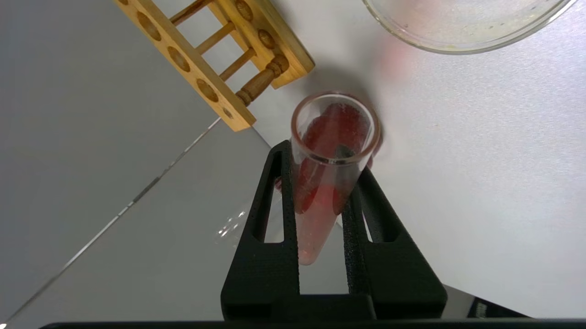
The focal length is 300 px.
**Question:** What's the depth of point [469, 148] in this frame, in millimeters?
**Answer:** 225

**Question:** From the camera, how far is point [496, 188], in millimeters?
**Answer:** 238

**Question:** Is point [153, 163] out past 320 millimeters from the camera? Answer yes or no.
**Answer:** Yes.

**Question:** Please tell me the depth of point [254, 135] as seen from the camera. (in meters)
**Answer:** 0.479

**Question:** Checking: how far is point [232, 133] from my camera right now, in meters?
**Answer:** 0.458

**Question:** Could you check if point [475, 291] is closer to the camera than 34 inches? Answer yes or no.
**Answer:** Yes.

